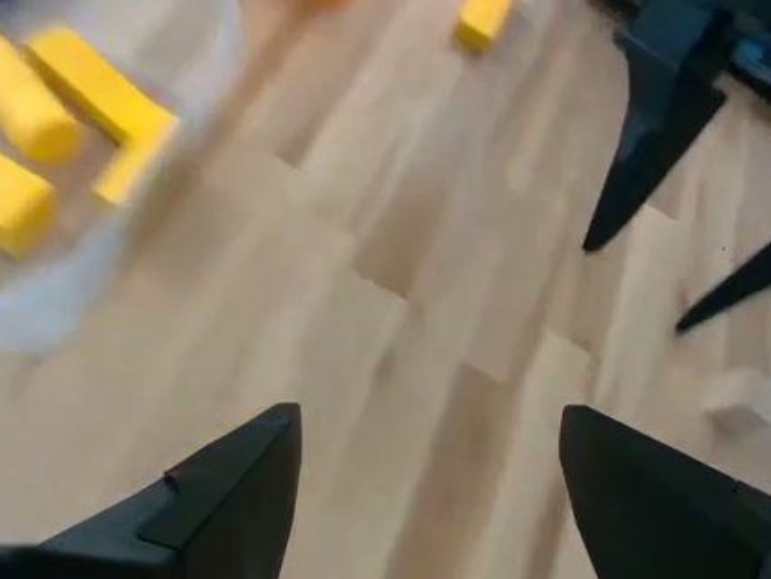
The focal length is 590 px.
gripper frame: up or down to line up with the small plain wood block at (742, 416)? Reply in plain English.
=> It's down.
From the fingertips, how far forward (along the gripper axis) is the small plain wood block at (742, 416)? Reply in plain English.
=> 230 mm ahead.
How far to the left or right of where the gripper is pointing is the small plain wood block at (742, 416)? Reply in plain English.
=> Looks like 211 mm right.
